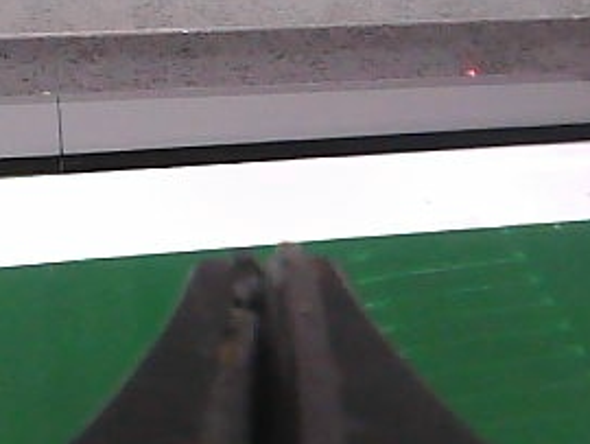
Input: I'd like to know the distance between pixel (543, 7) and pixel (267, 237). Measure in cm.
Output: My estimate is 22 centimetres.
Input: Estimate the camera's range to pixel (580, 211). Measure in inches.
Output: The depth is 25 inches.
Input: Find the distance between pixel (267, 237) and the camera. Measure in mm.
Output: I'd say 608 millimetres.
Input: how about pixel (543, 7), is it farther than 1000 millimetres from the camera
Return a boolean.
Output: False
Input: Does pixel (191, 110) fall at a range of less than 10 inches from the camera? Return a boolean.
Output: False
